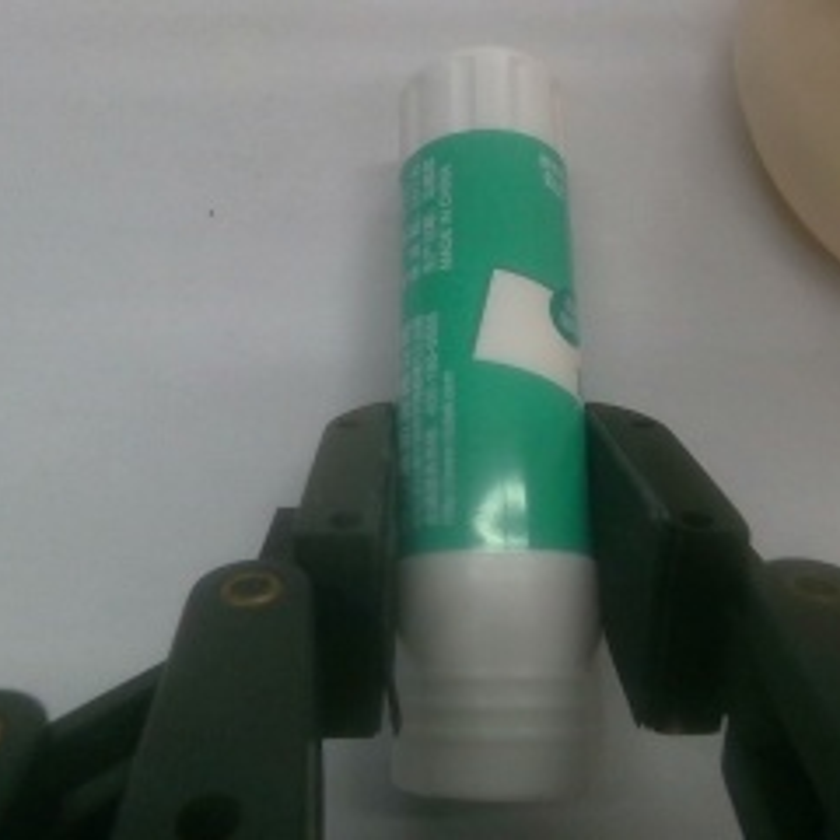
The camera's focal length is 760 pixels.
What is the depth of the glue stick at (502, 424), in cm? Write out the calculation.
Physical size ≈ 2.1 cm
Edge pixels: (399, 423), (581, 426)
Size in the image = √((581 - 399)² + (426 - 423)²) = 182 px
Depth = focal length × physical size / size in the image = 760 × 2.1 / 182 = 8.8 cm
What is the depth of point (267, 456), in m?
0.115
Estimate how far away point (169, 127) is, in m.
0.131
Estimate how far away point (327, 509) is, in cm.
7.6
